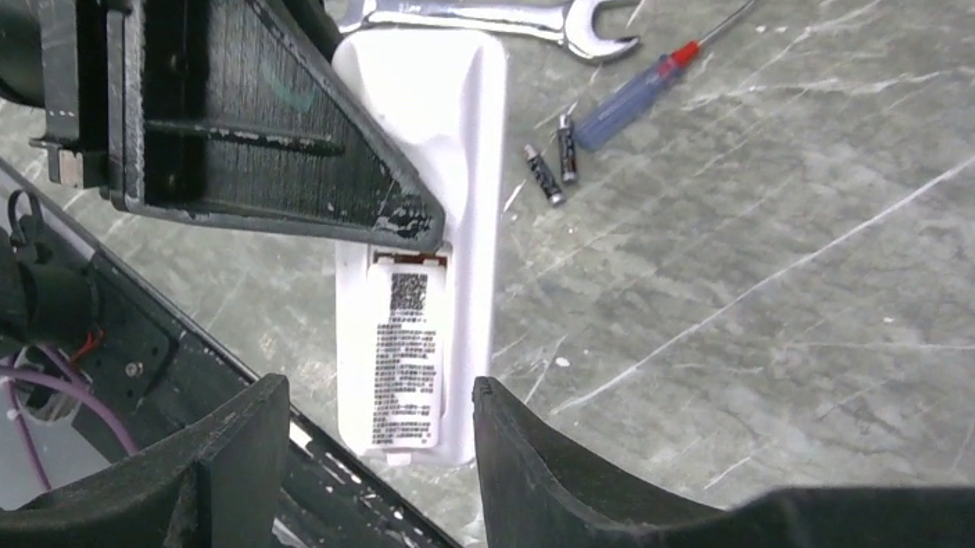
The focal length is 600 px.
If the jaws kept going straight ahead, would they pass within 1 cm of the slim white plastic remote control seen at (413, 353)?
A. Yes B. No

B.

Going 41 cm along the direction the fingers point: short of the thin screwdriver seen at (626, 104) still?
A. Yes B. No

B.

Relative to my fingertips, how far to the side is the silver metal wrench seen at (481, 10)?
A. left 5.9 cm B. right 5.9 cm

B.

how far ahead of the gripper tips is the slim white plastic remote control seen at (413, 353) along its axis
A. 3.8 cm B. 2.3 cm

B.

